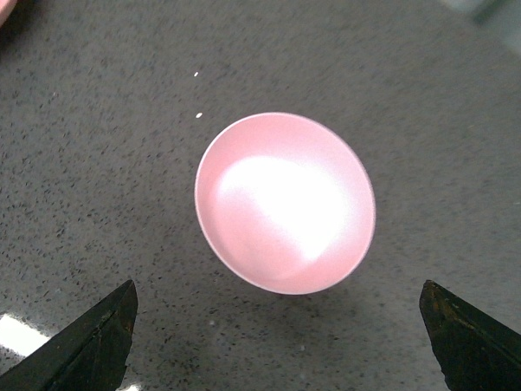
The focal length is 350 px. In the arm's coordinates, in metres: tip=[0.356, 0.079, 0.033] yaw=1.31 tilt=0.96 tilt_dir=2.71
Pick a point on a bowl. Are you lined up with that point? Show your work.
Bowl: at (285, 198)
Where the gripper would land if it went straight down: (203, 330)
Offset right in the picture ≈ 0.055 m
Offset up in the picture ≈ 0.096 m
Picture right, in the arm's axes = (cos(yaw), sin(yaw)) = (cos(1.31), sin(1.31)) = (0.258, 0.966)
Picture up, in the arm's axes = (-sin(yaw), cos(yaw)) = (-0.966, 0.258)
Move = offset right × picture right + offset up × picture up = 0.055 × (0.258, 0.966) + 0.096 × (-0.966, 0.258) = (-0.079, 0.078) m
New position = tip + move = (0.356, 0.079) + (-0.079, 0.078) = (0.277, 0.157) m
Distance to move = √((-0.079)² + 0.078²) = 0.111 m
Lined up (within 0.02 m)? 0.111 ≥ 0.02, so no
